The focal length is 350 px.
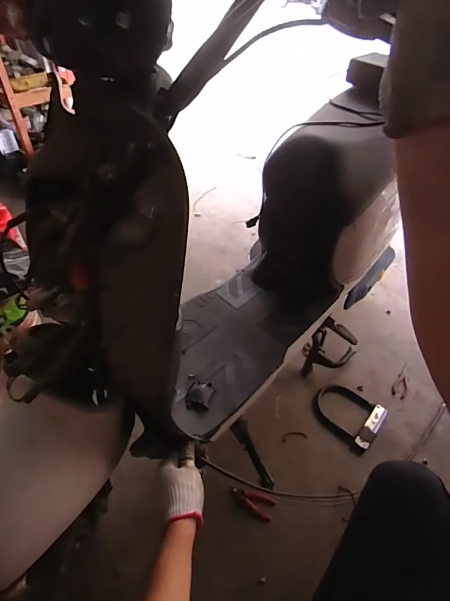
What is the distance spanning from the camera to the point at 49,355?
17.67 inches

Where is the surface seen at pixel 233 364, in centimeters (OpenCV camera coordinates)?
(2.0, 15.2, 83.2)

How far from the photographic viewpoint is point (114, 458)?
57.2 centimetres

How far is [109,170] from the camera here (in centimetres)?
40.8

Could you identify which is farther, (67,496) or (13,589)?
(13,589)

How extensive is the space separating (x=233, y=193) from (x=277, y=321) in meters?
1.66

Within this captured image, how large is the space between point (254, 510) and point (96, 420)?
613 millimetres

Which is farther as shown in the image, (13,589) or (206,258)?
(206,258)

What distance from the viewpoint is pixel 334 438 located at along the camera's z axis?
43.44 inches

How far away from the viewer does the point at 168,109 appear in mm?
365

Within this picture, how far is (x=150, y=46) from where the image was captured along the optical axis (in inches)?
12.27

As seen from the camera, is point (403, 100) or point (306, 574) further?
point (306, 574)

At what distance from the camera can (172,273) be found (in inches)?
14.39

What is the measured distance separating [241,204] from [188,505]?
1888mm

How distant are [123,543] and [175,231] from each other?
2.855ft

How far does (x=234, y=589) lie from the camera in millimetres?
834

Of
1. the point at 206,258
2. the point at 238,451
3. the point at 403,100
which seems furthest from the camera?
the point at 206,258

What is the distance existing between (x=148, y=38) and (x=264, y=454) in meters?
1.05

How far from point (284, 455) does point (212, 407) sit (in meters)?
0.45

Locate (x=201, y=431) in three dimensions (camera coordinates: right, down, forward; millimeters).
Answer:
(-48, 266, 715)

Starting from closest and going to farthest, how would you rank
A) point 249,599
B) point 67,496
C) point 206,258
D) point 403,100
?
point 403,100 < point 67,496 < point 249,599 < point 206,258

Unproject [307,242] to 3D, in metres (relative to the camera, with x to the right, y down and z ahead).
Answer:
(0.195, -0.136, 0.825)

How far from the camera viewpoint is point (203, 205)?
2.25m
